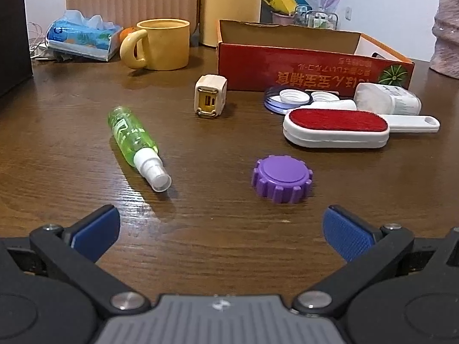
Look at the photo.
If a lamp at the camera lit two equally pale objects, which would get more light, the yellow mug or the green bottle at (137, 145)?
The green bottle
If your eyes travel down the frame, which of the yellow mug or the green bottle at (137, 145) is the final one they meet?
The green bottle
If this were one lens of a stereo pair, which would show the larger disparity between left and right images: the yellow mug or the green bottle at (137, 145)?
The green bottle
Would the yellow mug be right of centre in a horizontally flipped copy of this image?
Yes
